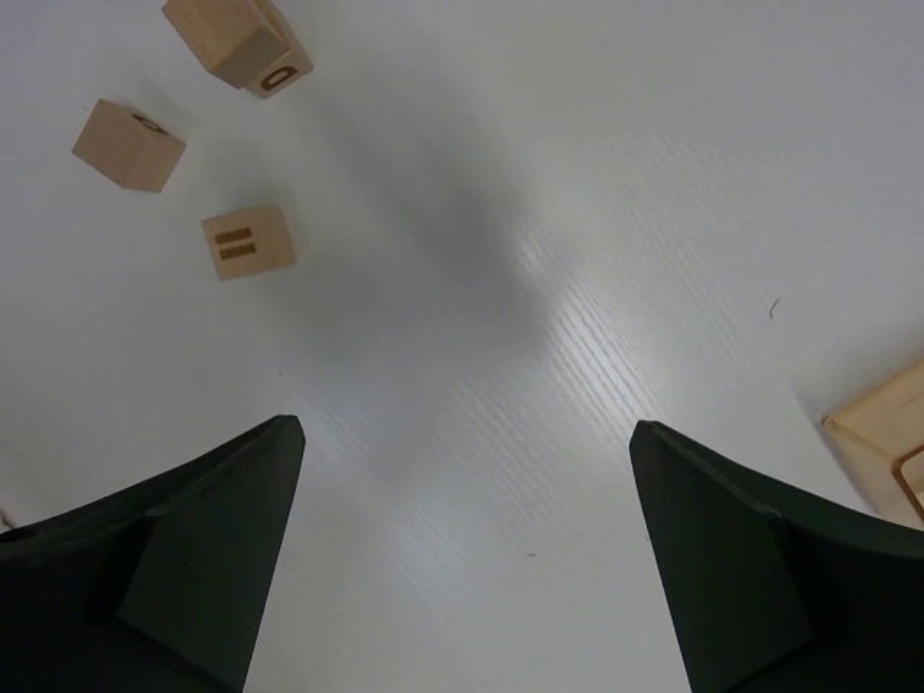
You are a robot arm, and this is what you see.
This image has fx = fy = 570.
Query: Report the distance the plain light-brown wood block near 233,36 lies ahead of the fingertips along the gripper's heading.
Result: 6.3in.
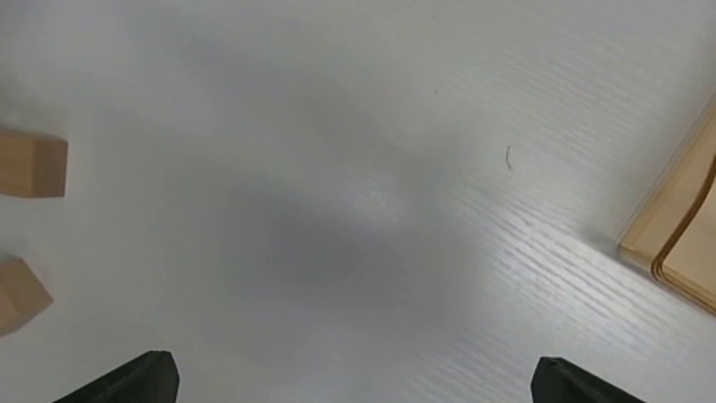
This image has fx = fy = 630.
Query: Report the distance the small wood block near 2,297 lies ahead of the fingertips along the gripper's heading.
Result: 4.7in.
